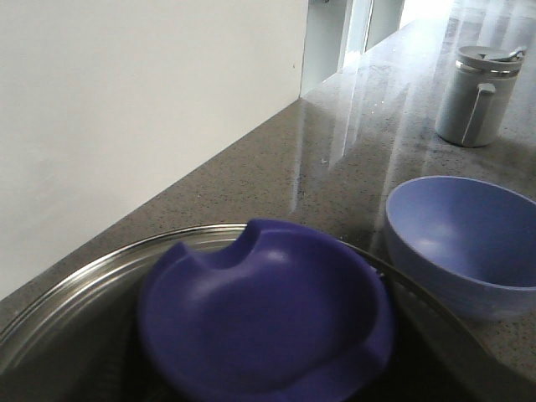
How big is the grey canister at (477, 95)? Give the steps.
Actual size ≈ 14.3 cm
Opposite edges: (461, 145), (493, 47)
Size in pixels = √((493 - 461)² + (145 - 47)²) = 103 px
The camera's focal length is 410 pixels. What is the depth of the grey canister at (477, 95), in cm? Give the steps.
Depth = focal length × actual size / size in pixels = 410 × 14.3 / 103 = 56.9 cm
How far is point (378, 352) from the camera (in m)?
0.094
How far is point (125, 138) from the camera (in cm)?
39.7
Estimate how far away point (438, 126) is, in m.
0.632
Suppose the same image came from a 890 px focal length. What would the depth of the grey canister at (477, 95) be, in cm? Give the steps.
Depth = focal length × actual size / size in pixels = 890 × 14.3 / 103 = 123.6 cm
